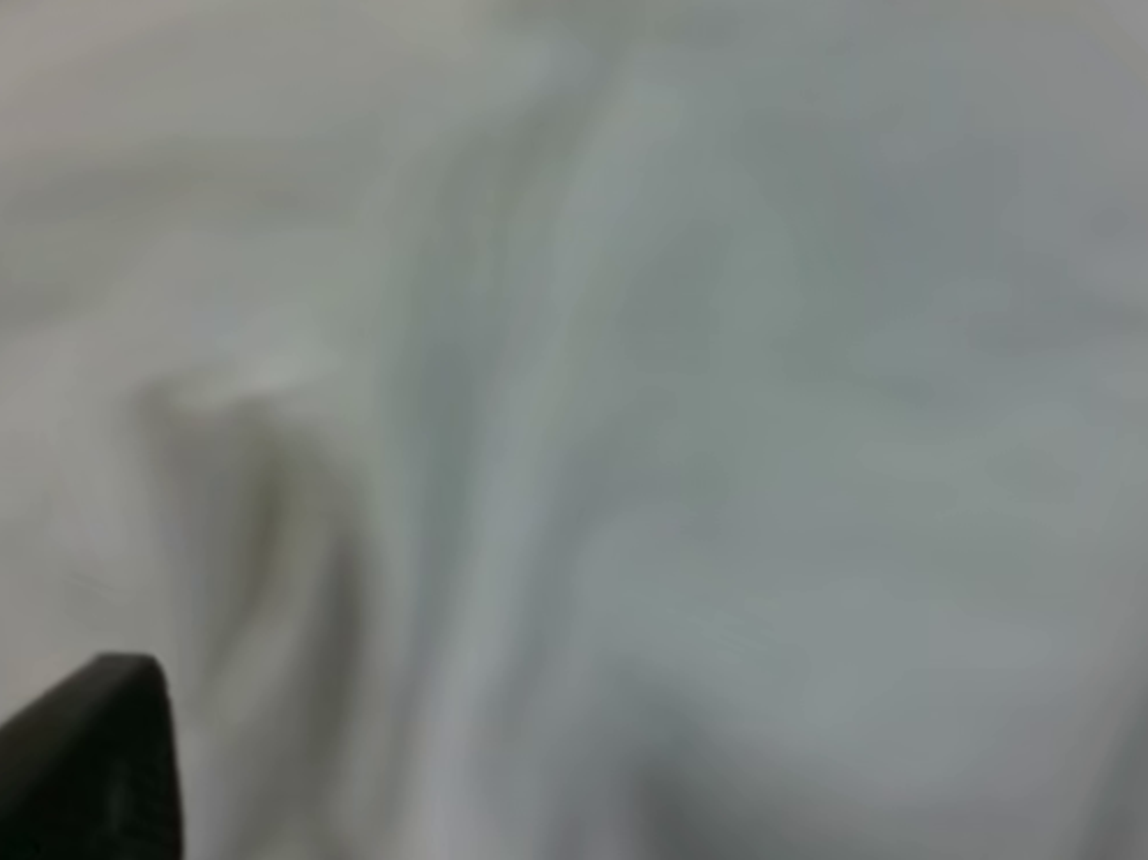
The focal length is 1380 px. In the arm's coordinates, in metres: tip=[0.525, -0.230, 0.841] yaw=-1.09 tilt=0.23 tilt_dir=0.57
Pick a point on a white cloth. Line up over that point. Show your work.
White cloth: pixel (676, 356)
Spot straight below the gripper: (672, 526)
Error right in the image ≈ 0.001 m
Error up in the image ≈ 0.023 m
Image right, in the arm's axes = (cos(yaw), sin(yaw)) = (cos(-1.09), sin(-1.09)) = (0.462, -0.887)
Image up, in the arm's axes = (-sin(yaw), cos(yaw)) = (0.887, 0.462)
Move = error right × image right + error up × image up = 0.001 × (0.462, -0.887) + 0.023 × (0.887, 0.462) = (0.021, 0.010) m
Goal = tip + move = (0.525, -0.230) + (0.021, 0.010) = (0.546, -0.220) m
Distance to move = √(0.021² + 0.010²) = 0.023 m
Lined up before moving (within 0.02 m)? 0.023 ≥ 0.02, so no
